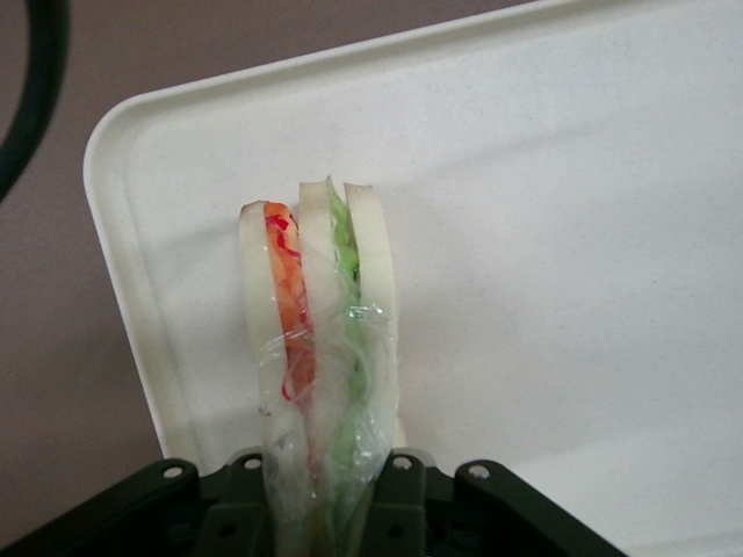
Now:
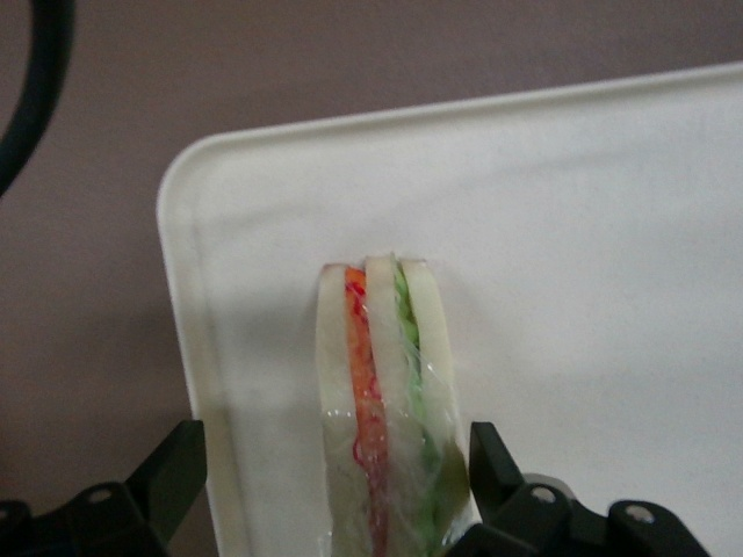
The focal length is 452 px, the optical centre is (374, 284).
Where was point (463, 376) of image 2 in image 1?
[416, 322]
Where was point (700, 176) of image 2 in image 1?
[630, 96]
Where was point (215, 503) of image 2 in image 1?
hidden
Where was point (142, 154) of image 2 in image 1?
[63, 126]
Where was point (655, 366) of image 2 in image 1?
[605, 292]
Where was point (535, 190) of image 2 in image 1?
[468, 125]
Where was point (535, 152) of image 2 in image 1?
[464, 86]
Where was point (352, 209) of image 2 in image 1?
[286, 162]
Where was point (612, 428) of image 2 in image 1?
[570, 360]
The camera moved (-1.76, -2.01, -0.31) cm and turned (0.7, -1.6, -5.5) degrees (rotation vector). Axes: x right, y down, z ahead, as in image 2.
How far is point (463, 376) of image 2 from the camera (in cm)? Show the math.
Match in image 1: (416, 322)
Lens distortion: small
Corrected for the turn = (416, 322) rotated by (-0.7, 1.6, 5.5) degrees = (425, 332)
Shift in y = 332 − 376 = -44 px
Pixels from centre = 332 − 284 = 48 px
Depth = (focal length × move down − pixels from centre × move ahead) ÷ shift = (452 × (-2.01) − 48 × (-0.31)) ÷ (-44) = (-908.52 − (-14.88)) ÷ (-44) = -893.64 ÷ (-44) = 20.3 cm
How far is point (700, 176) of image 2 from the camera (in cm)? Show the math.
Match in image 1: (630, 96)
Lens distortion: small
Corrected for the turn = (630, 96) rotated by (-0.7, 1.6, 5.5) degrees = (663, 126)
Shift in y = 126 − 176 = -50 px
Pixels from centre = 126 − 284 = -158 px
Depth = (focal length × move down − pixels from centre × move ahead) ÷ shift = (452 × (-2.01) − (-158) × (-0.31)) ÷ (-50) = (-908.52 − 48.98) ÷ (-50) = -957.5 ÷ (-50) = 19.1 cm
